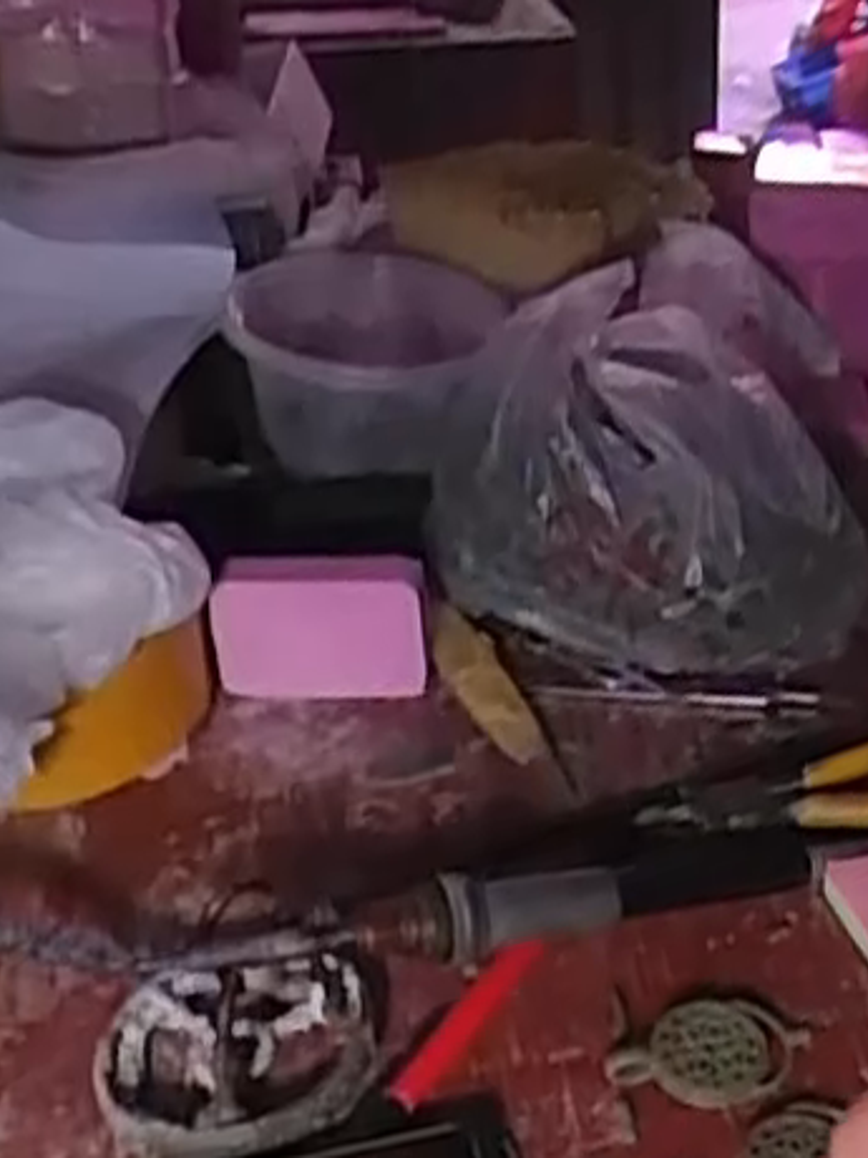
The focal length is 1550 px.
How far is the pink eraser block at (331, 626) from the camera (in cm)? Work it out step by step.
Edges: (209, 629), (424, 626)
Physical span ~ 7.3 cm
Span in the image = sqrt((424 - 209)**2 + (629 - 626)**2) = 215 px
Depth = focal length * physical span / span in the image = 1550 * 7.3 / 215 = 52.6 cm
